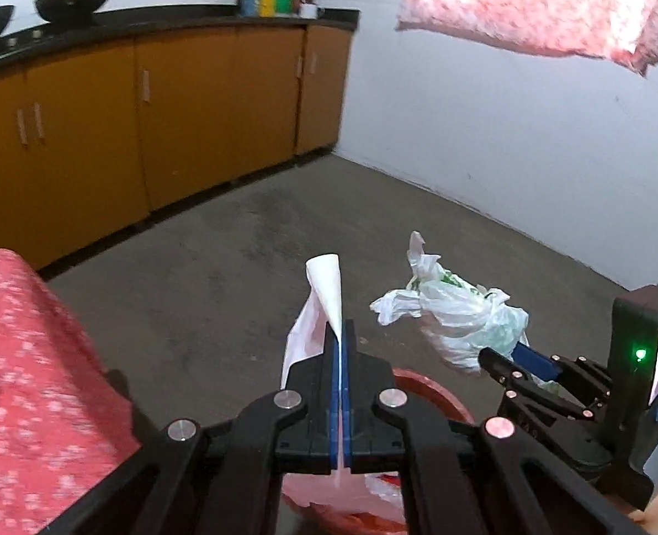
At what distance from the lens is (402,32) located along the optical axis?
1.353 metres

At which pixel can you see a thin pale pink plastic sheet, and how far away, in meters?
[326,293], 0.120 meters

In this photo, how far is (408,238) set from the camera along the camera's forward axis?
4.376ft

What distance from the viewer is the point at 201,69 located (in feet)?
3.350

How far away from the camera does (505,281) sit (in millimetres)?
1170

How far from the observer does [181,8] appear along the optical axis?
1.204 meters

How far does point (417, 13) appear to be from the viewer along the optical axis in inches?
48.89

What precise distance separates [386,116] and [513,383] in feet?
5.594

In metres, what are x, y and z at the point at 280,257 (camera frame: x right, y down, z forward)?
(-0.168, -0.036, 1.174)

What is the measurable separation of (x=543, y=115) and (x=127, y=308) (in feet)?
5.726

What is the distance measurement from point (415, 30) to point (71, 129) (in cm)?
151.6

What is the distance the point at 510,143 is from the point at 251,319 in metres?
1.311

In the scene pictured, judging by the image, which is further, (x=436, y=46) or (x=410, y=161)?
(x=410, y=161)

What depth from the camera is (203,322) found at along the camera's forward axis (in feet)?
2.990

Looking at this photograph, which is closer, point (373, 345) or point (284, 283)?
point (373, 345)

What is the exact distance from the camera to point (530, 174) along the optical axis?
1316 mm

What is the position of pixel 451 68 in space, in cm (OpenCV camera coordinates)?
(56.7, -91.7, 130.9)

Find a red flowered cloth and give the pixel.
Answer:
(11, 356)

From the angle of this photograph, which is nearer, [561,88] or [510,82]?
[561,88]
